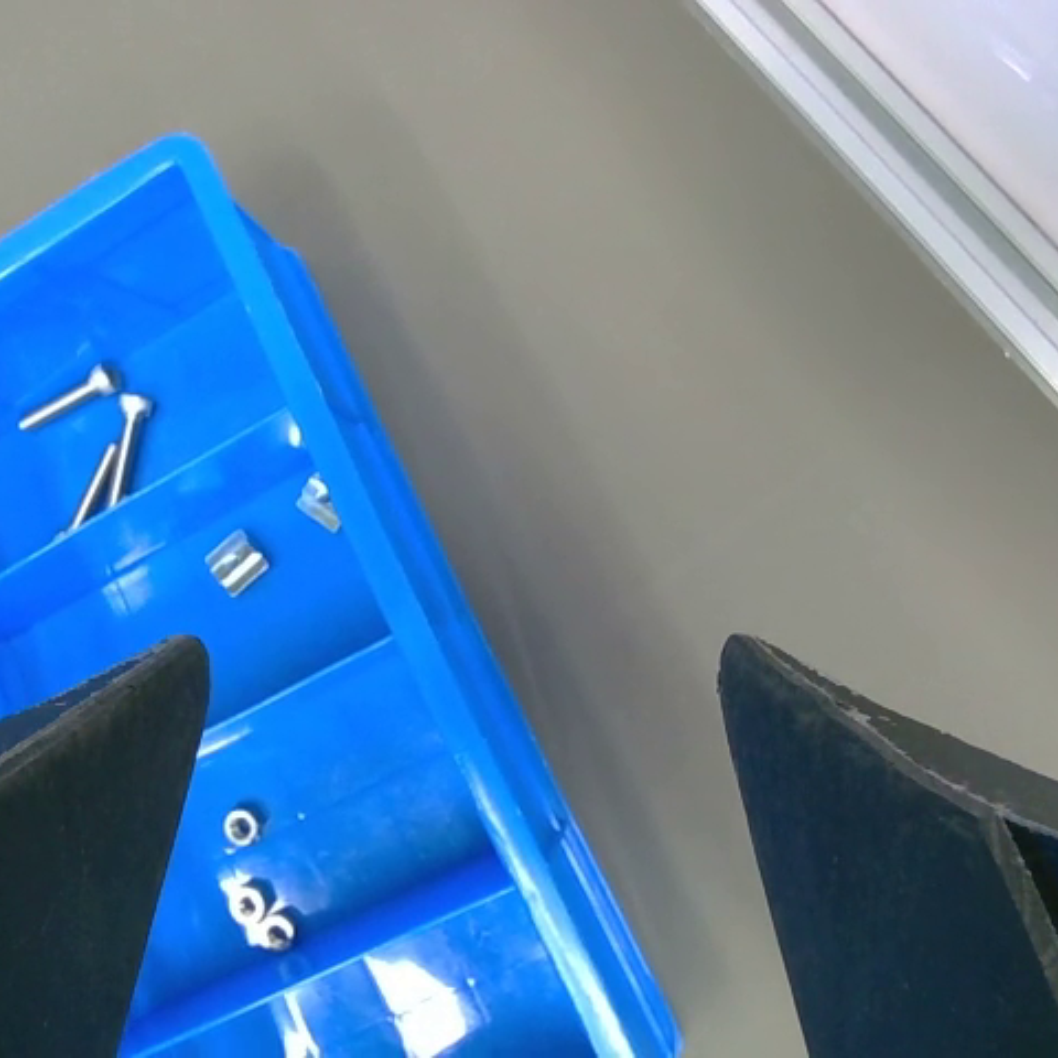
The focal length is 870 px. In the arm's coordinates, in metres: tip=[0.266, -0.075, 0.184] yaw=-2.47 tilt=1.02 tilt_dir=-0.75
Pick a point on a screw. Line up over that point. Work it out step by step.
Screw: pixel (98, 384)
Spot straight below the gripper: (577, 651)
Error right in the image ≈ -0.192 m
Error up in the image ≈ 0.107 m
Image right, in the arm's axes = (cos(yaw), sin(yaw)) = (cos(-2.47), sin(-2.47)) = (-0.783, -0.622)
Image up, in the arm's axes = (-sin(yaw), cos(yaw)) = (0.622, -0.783)
Move = error right × image right + error up × image up = -0.192 × (-0.783, -0.622) + 0.107 × (0.622, -0.783) = (0.217, 0.036) m
New position = tip + move = (0.266, -0.075) + (0.217, 0.036) = (0.483, -0.039) m
Length of the move = √(0.217² + 0.036²) = 0.220 m
Lined up before moving (within 0.02 m)? 0.220 ≥ 0.02, so no
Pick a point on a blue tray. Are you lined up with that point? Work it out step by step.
Blue tray: pixel (422, 849)
Spot straight below the gripper: (577, 651)
Error right in the image ≈ -0.058 m
Error up in the image ≈ -0.073 m
Image right, in the arm's axes = (cos(yaw), sin(yaw)) = (cos(-2.47), sin(-2.47)) = (-0.783, -0.622)
Image up, in the arm's axes = (-sin(yaw), cos(yaw)) = (0.622, -0.783)
Move = error right × image right + error up × image up = -0.058 × (-0.783, -0.622) + (-0.073) × (0.622, -0.783) = (0.000, 0.093) m
New position = tip + move = (0.266, -0.075) + (0.000, 0.093) = (0.266, 0.018) m
Length of the move = √(0.000² + 0.093²) = 0.093 m
Lined up (within 0.02 m)? 0.093 ≥ 0.02, so no
